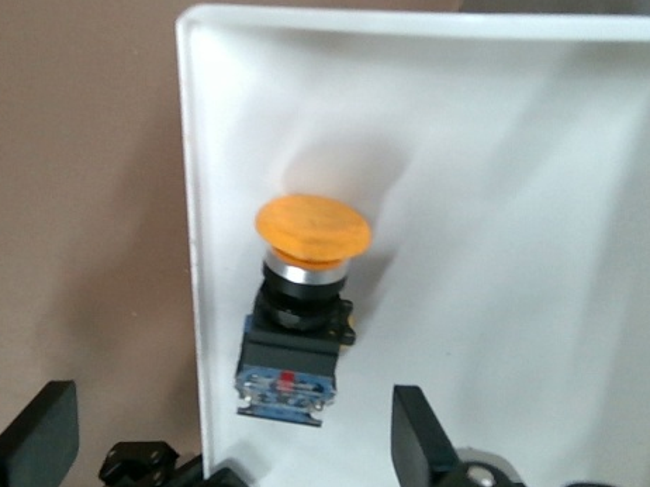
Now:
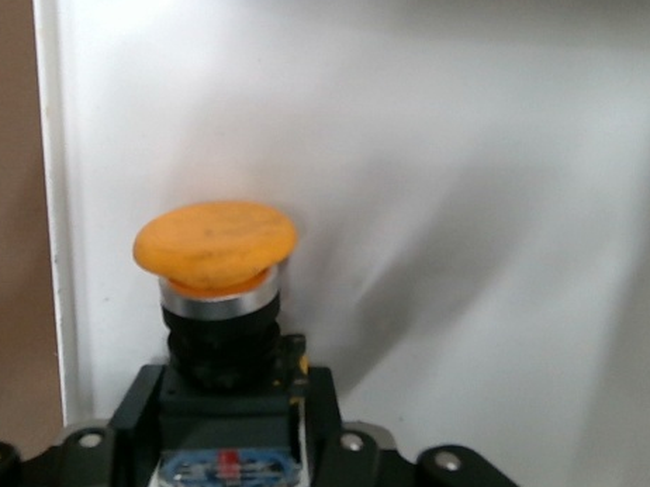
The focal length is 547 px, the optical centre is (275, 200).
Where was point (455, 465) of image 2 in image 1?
on the gripper
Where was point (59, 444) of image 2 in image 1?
on the gripper
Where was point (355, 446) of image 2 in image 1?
on the gripper
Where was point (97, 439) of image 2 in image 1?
on the gripper
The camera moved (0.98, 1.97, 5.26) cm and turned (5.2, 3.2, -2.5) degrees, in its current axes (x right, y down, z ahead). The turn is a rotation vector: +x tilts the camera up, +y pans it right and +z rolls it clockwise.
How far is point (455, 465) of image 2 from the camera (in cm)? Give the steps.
Same point in image 1: it moves with the camera, so can't triangulate
Depth ≈ 10.6 cm
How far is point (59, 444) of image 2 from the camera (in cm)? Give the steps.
Same point in image 1: it moves with the camera, so can't triangulate
Depth ≈ 11.5 cm
